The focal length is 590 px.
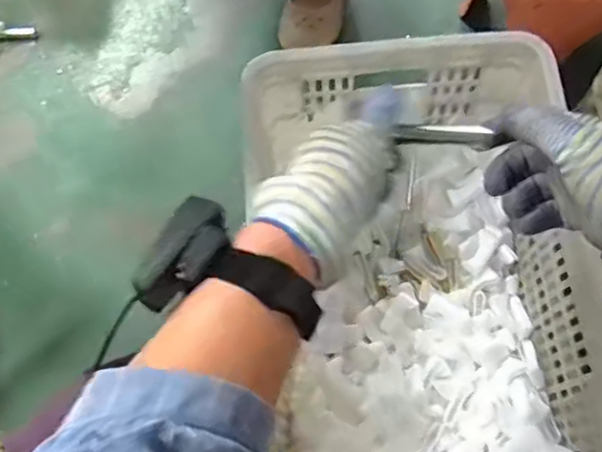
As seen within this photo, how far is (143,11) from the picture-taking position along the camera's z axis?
1.07 metres

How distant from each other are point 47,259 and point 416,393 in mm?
571

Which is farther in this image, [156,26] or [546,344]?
[156,26]

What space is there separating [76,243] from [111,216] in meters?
0.07

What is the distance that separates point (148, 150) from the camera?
939 mm

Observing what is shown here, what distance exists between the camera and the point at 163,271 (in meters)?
0.33

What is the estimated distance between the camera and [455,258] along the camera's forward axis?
2.572ft

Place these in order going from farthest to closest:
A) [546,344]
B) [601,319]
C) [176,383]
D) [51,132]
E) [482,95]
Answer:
[51,132]
[482,95]
[546,344]
[601,319]
[176,383]

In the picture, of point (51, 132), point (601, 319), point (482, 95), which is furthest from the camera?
point (51, 132)

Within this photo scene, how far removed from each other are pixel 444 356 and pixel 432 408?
0.221 ft

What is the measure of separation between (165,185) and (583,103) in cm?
63.1

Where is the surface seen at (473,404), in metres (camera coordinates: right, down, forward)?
(0.208, 0.216, 0.701)

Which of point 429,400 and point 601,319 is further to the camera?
point 429,400

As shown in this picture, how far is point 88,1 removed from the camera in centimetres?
109.3

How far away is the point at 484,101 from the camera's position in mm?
771

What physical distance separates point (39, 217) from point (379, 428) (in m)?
0.59

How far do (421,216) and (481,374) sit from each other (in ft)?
0.73

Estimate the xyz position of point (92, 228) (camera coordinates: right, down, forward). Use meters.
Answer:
(-0.312, 0.005, 0.900)

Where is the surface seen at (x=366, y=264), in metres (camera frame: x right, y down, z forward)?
(0.088, 0.052, 0.787)

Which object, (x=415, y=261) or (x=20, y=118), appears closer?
(x=415, y=261)

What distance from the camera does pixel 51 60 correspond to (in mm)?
1052

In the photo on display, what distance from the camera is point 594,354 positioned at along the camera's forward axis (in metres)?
0.57

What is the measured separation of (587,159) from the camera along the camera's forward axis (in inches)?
13.59
